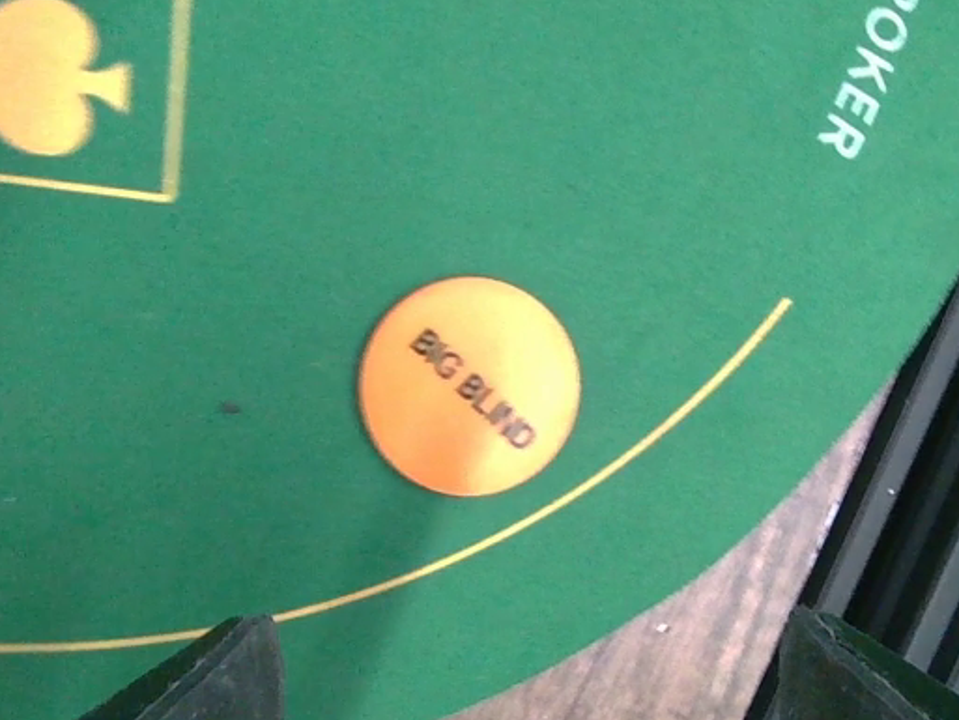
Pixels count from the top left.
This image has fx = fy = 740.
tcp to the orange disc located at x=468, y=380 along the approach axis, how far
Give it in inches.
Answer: about 3.0 inches
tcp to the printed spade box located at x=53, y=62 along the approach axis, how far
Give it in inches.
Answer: about 3.4 inches
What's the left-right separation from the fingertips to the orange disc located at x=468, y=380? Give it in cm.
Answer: 1.4 centimeters to the left
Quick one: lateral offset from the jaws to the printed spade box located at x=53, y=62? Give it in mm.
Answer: 95 millimeters to the left
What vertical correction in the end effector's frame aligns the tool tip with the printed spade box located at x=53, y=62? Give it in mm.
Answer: 70 millimeters up
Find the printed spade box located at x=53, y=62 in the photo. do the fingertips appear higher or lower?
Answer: lower
